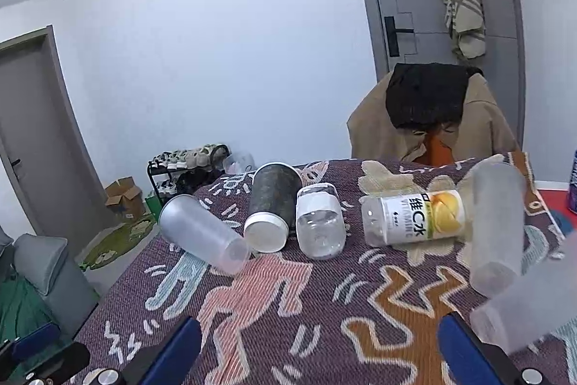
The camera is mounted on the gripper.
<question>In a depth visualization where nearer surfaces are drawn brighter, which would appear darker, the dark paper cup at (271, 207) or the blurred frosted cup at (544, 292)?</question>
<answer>The dark paper cup</answer>
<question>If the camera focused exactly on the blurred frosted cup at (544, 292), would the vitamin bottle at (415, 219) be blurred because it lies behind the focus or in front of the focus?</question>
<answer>Behind the focus</answer>
